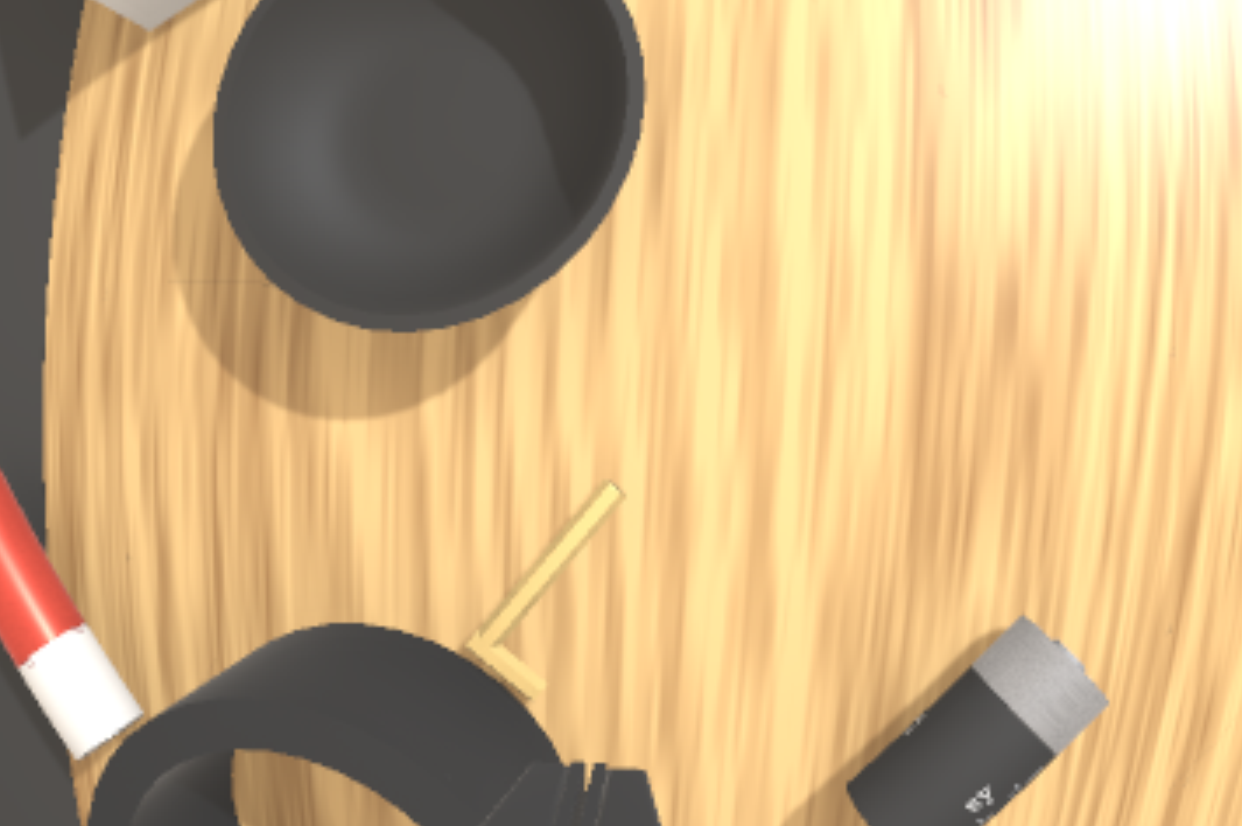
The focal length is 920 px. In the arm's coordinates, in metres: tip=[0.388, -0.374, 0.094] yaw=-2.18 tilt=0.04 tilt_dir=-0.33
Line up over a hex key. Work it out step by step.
Hex key: pixel (537, 586)
Spot straight below the gripper: (636, 618)
Error right in the picture: about -0.020 m
Error up in the picture: about 0.007 m
Picture right, in the arm's axes = (cos(yaw), sin(yaw)) = (cos(-2.18), sin(-2.18)) = (-0.572, -0.820)
Picture up, in the arm's axes = (-sin(yaw), cos(yaw)) = (0.820, -0.572)
Move = error right * picture right + error up * picture up = -0.020 * (-0.572, -0.820) + 0.007 * (0.820, -0.572) = (0.017, 0.012) m
Goal = tip + move = (0.388, -0.374) + (0.017, 0.012) = (0.405, -0.362) m
Length of the move = sqrt(0.017^2 + 0.012^2) = 0.021 m
Lined up before the move (within 0.02 m)? 0.021 >= 0.02, so no
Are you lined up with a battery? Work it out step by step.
Battery: pixel (977, 747)
Spot straight below the gripper: (636, 618)
Error right in the picture: about 0.067 m
Error up in the picture: about -0.016 m
Picture right, in the arm's axes = (cos(yaw), sin(yaw)) = (cos(-2.18), sin(-2.18)) = (-0.572, -0.820)
Picture up, in the arm's axes = (-sin(yaw), cos(yaw)) = (0.820, -0.572)
Move = error right * picture right + error up * picture up = 0.067 * (-0.572, -0.820) + (-0.016) * (0.820, -0.572) = (-0.051, -0.046) m
Goal = tip + move = (0.388, -0.374) + (-0.051, -0.046) = (0.337, -0.420) m
Length of the move = sqrt((-0.051)^2 + (-0.046)^2) = 0.069 m
Lined up (within 0.02 m)? 0.069 >= 0.02, so no
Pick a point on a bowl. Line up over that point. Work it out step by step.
Bowl: pixel (428, 113)
Spot straight below the gripper: (636, 618)
Error right in the picture: about -0.047 m
Error up in the picture: about 0.100 m
Picture right, in the arm's axes = (cos(yaw), sin(yaw)) = (cos(-2.18), sin(-2.18)) = (-0.572, -0.820)
Picture up, in the arm's axes = (-sin(yaw), cos(yaw)) = (0.820, -0.572)
Move = error right * picture right + error up * picture up = -0.047 * (-0.572, -0.820) + 0.100 * (0.820, -0.572) = (0.109, -0.019) m
Goal = tip + move = (0.388, -0.374) + (0.109, -0.019) = (0.497, -0.393) m
Length of the move = sqrt(0.109^2 + (-0.019)^2) = 0.111 m
Lined up before the move (within 0.02 m)? 0.111 >= 0.02, so no
